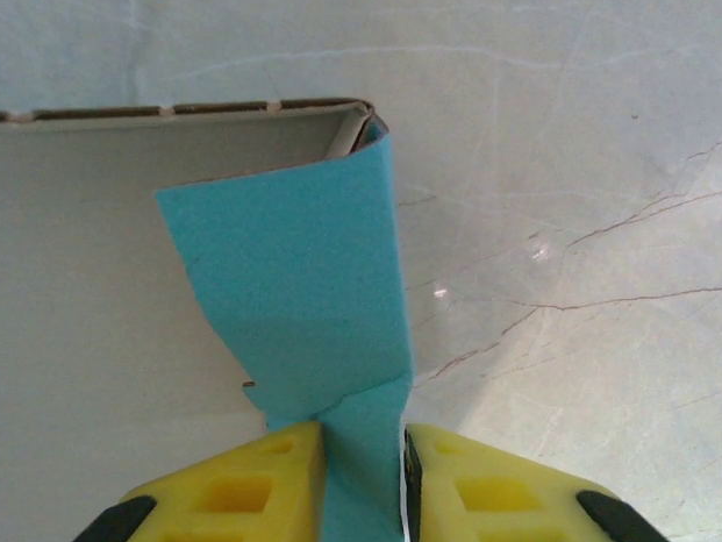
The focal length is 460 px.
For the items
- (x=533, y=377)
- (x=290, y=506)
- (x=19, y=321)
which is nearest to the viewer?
(x=290, y=506)

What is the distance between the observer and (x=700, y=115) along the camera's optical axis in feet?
0.290

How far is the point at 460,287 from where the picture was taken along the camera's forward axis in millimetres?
98

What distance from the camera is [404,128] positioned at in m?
0.083

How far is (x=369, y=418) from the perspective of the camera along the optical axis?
8.5 cm

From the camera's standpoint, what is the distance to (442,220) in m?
0.091

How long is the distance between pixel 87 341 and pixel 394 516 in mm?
74

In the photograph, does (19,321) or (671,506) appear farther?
(671,506)

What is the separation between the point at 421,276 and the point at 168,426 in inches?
2.63

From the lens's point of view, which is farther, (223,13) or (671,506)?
(671,506)

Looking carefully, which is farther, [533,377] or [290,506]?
[533,377]

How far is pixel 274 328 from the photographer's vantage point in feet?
0.247

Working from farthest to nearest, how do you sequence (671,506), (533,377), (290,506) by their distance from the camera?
(671,506), (533,377), (290,506)

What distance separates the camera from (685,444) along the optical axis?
0.127 meters

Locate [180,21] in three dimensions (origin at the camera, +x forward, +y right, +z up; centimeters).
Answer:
(7.1, -2.8, 3.9)

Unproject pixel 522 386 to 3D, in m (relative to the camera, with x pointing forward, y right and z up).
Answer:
(0.111, 0.039, -0.028)

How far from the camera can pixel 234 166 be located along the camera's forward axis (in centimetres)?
8.2

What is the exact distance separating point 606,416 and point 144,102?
5.03 inches

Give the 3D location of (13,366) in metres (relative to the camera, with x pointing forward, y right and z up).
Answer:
(0.092, -0.072, -0.020)

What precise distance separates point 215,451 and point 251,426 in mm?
12

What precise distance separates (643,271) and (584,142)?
0.035m

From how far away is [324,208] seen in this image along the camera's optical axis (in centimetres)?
6.4

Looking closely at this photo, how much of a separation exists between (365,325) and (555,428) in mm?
73
